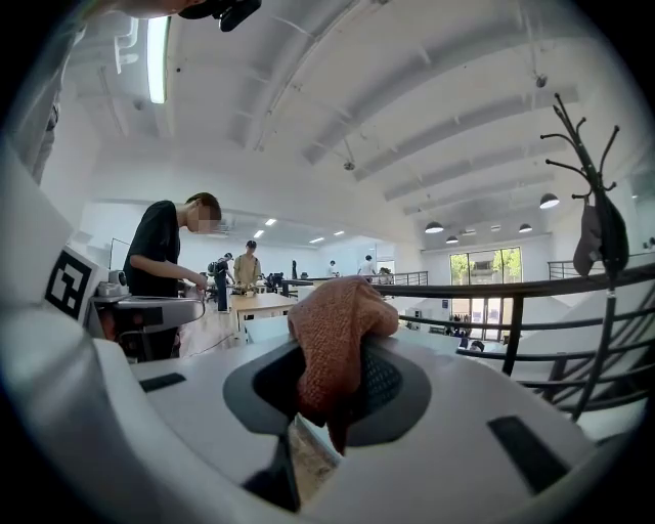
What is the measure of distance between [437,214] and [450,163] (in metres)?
2.488

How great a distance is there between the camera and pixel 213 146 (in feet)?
7.173

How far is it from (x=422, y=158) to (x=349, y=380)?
460.5cm

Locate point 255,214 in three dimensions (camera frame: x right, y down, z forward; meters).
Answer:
(-1.446, -0.824, 2.789)

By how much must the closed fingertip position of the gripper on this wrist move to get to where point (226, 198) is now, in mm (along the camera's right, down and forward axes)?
(-1862, -1119, 2301)

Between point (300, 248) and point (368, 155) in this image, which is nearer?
point (368, 155)

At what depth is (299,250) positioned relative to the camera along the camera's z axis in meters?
6.151

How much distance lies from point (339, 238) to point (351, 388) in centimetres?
614.3

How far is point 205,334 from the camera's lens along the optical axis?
7.512 ft

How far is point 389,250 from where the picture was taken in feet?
19.674

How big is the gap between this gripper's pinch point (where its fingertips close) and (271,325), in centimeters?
111.1

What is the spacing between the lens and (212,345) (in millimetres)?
1966

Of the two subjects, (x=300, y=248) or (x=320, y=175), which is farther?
(x=300, y=248)

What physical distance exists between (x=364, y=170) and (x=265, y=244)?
4.349 metres

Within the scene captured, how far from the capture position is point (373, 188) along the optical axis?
185.77 inches

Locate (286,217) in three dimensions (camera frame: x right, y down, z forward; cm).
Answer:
(-90.9, -82.1, 311.7)

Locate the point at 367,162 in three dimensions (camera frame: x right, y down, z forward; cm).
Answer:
(101.0, -247.8, 362.2)

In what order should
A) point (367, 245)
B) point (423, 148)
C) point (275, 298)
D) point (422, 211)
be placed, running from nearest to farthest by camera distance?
point (275, 298) → point (423, 148) → point (422, 211) → point (367, 245)

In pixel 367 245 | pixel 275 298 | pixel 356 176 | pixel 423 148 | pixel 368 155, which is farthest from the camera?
pixel 367 245

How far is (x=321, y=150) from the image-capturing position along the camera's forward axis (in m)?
3.026

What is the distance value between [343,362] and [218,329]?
12.318 ft

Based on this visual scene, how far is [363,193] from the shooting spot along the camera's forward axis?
4.512 meters

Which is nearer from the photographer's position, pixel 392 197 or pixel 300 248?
pixel 392 197

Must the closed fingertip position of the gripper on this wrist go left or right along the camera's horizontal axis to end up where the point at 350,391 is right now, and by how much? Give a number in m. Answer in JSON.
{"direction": "right", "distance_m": 0.019}

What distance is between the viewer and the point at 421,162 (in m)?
3.286

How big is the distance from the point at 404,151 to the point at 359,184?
1637 millimetres

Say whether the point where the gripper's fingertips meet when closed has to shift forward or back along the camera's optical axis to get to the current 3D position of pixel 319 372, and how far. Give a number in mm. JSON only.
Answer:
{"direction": "back", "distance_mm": 38}
